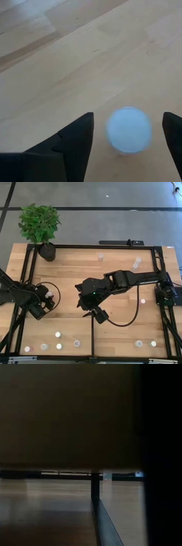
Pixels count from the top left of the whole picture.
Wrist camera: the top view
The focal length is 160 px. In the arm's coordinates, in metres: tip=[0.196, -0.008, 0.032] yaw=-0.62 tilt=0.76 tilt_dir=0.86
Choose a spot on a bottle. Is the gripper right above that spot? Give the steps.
Bottle: pixel (129, 129)
Going straight down, the gripper lands at: (127, 121)
Error right in the picture ≈ -0.001 m
Error up in the picture ≈ -0.008 m
Picture right, in the arm's axes = (cos(yaw), sin(yaw)) = (cos(-0.62), sin(-0.62)) = (0.814, -0.581)
Picture up, in the arm's axes = (-sin(yaw), cos(yaw)) = (0.581, 0.814)
Move = error right × picture right + error up × picture up = -0.001 × (0.814, -0.581) + (-0.008) × (0.581, 0.814) = (-0.005, -0.006) m
Target = tip + move = (0.196, -0.008) + (-0.005, -0.006) = (0.191, -0.014) m
Length of the move = √((-0.005)² + (-0.006)²) = 0.008 m
Lined up (within 0.02 m)? 0.008 < 0.02, so yes
